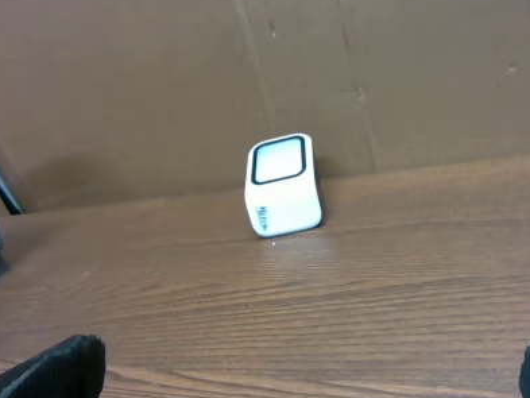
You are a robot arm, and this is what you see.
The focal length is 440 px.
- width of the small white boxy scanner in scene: 89 millimeters.
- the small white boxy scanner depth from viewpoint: 532 millimeters.
